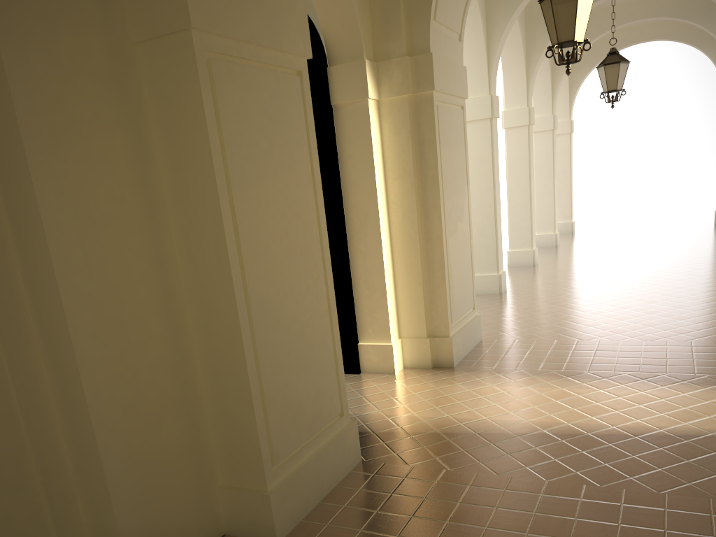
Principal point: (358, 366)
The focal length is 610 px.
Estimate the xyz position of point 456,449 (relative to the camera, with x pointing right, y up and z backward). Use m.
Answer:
(0.96, -0.81, -5.94)

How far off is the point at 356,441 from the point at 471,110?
29.7 ft

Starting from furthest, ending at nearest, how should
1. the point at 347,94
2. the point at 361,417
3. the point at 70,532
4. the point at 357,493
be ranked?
1. the point at 347,94
2. the point at 361,417
3. the point at 357,493
4. the point at 70,532

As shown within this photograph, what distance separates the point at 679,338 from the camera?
8.69 meters

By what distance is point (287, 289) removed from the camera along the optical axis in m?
4.78

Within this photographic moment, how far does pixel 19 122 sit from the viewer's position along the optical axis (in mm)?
3247

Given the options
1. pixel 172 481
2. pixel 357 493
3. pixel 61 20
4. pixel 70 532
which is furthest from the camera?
pixel 357 493

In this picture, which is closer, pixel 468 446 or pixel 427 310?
pixel 468 446

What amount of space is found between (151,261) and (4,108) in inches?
46.9

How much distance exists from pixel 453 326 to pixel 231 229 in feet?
16.4

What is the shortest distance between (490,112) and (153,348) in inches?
404

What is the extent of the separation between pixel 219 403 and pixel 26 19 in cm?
261

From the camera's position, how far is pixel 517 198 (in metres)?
16.2

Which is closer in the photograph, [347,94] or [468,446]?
[468,446]

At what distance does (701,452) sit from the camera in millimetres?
5352

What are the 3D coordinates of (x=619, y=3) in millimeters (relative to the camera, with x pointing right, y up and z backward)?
(7228, 10022, -16903)

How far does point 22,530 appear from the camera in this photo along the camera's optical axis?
3.70 metres

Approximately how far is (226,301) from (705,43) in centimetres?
2188

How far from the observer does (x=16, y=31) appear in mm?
3220

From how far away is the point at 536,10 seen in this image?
14715 mm

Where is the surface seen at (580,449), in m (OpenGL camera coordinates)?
(2.05, -0.77, -5.66)

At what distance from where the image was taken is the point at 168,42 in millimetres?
3840

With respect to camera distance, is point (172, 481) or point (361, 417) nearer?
point (172, 481)
